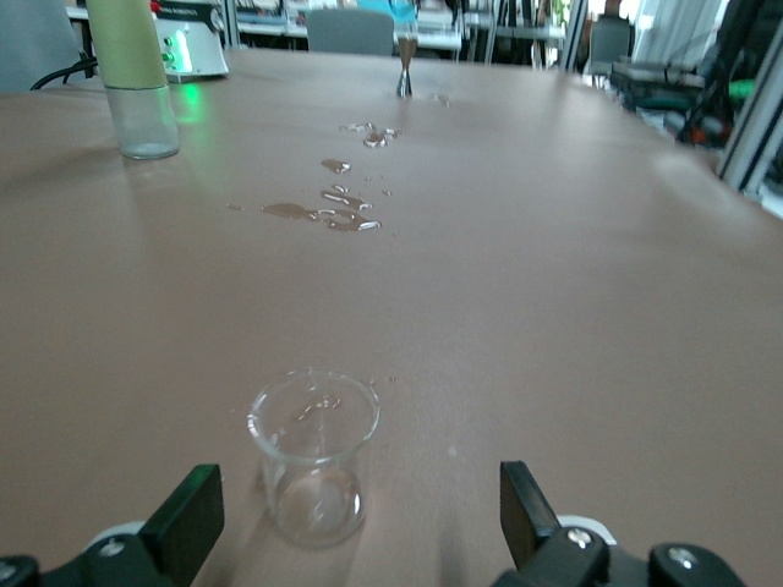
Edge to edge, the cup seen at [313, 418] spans 52 millimetres.
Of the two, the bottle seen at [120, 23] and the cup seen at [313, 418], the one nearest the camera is the cup.
